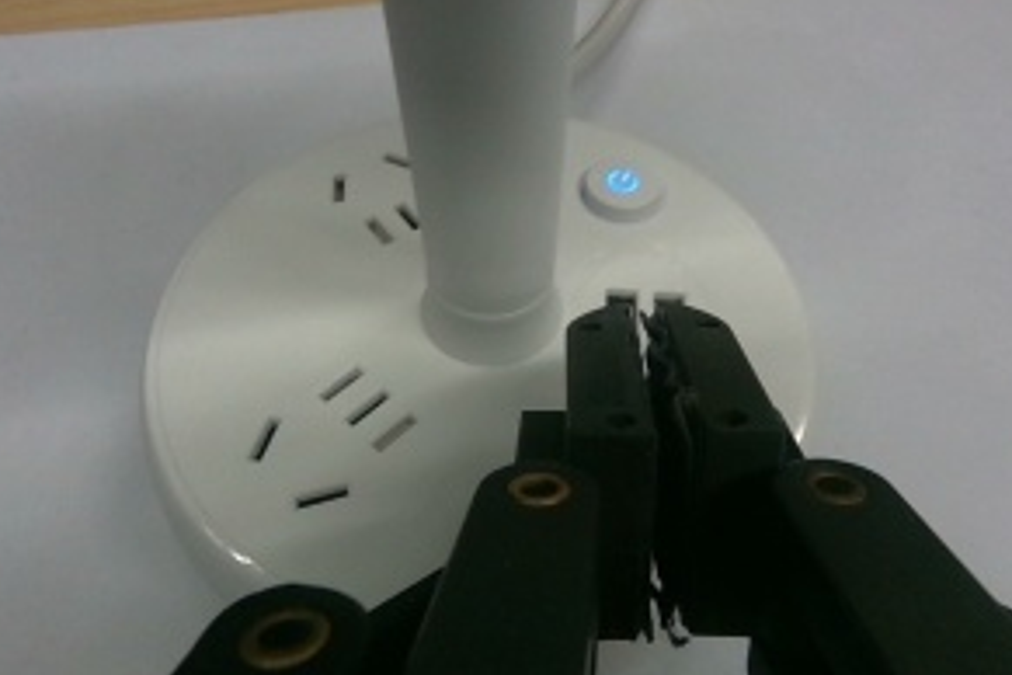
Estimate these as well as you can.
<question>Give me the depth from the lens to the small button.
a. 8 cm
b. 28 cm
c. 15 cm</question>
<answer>c. 15 cm</answer>
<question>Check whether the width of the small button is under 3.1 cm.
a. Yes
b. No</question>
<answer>a. Yes</answer>
